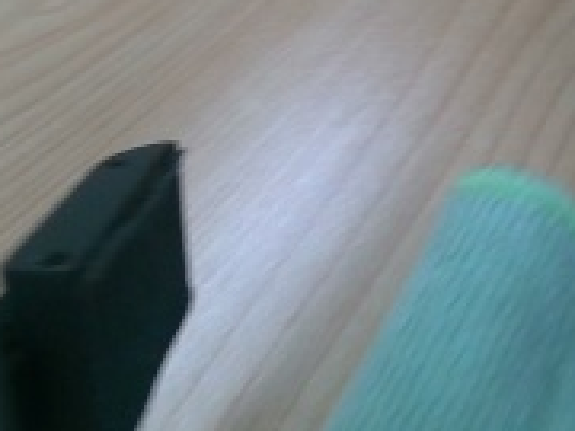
range delta the point at (506, 23) minus the green cloth located at (525, 429) (centimeters) = 7
range delta the point at (170, 43) minus the point at (416, 272) (centimeters) = 3
range delta the point at (206, 407) minus the point at (138, 387) (centimeters) = 7
the point at (135, 75) vs the point at (266, 288) closest = point at (266, 288)
the green cloth located at (525, 429) / the point at (135, 75) distance (centimeters) = 14
estimated 3D distance, the point at (506, 23) to the point at (138, 387) (centimeters) = 17
